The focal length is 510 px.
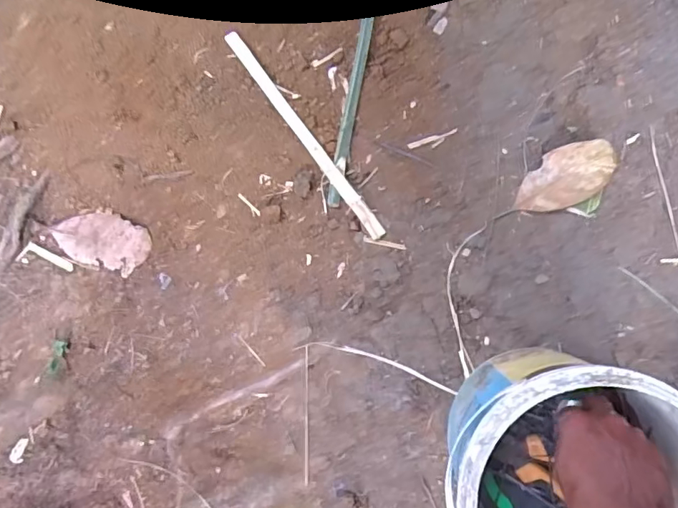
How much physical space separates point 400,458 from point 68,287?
41.3cm

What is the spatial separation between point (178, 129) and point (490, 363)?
41.6 centimetres

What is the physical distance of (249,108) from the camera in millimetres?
584

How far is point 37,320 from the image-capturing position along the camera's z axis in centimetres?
59.4

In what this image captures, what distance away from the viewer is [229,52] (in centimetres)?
59.0

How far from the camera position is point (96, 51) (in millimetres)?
605

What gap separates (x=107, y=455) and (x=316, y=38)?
1.670 ft

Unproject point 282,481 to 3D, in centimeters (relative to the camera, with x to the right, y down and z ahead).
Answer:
(-5.7, 23.1, 52.6)

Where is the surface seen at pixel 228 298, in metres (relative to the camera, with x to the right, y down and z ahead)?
(-0.120, 0.048, 0.571)

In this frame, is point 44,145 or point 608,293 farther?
point 44,145

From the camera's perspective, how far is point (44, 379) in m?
0.573

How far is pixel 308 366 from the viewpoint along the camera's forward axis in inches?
21.40

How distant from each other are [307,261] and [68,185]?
0.944 ft

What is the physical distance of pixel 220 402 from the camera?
1.819 ft

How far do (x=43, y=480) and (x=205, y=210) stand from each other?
32.8 cm

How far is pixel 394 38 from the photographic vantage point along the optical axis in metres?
0.563

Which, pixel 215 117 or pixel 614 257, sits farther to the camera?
pixel 215 117

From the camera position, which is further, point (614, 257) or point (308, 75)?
point (308, 75)

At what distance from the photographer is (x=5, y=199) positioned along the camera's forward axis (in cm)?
61.9

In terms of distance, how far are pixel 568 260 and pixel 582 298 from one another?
42mm

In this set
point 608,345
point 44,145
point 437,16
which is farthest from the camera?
point 44,145

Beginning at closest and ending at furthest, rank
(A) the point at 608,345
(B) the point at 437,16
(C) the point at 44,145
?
(A) the point at 608,345 → (B) the point at 437,16 → (C) the point at 44,145

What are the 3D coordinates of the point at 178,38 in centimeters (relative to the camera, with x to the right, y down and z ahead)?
(-18.1, -24.5, 59.9)
